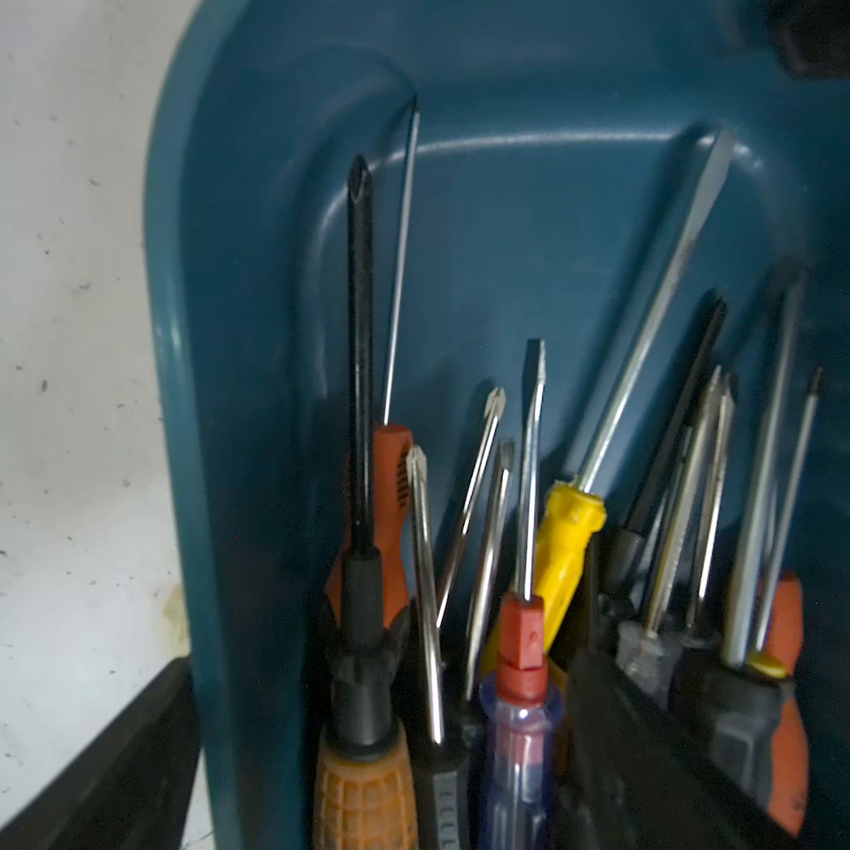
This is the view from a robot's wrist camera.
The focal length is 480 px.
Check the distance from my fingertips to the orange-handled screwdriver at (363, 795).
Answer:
Around 18 mm.
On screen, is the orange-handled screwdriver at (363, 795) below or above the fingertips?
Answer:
Below.
